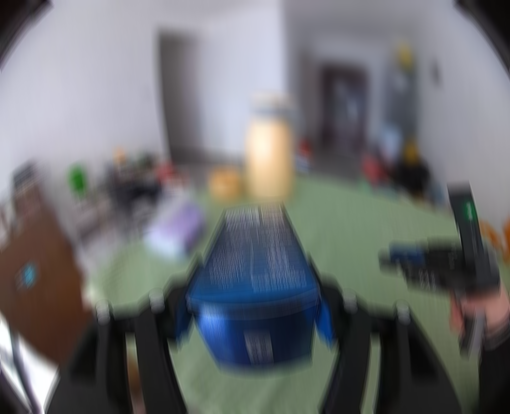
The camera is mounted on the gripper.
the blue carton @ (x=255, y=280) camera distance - 0.09 m
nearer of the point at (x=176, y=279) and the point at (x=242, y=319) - The point at (x=242, y=319)
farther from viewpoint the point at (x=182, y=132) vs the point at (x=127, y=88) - The point at (x=182, y=132)
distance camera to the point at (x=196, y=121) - 3.34 m
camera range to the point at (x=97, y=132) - 1.56 m
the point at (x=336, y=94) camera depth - 3.73 m
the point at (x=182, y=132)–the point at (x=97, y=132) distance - 2.23 m
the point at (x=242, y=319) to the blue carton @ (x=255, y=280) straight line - 0.02 m
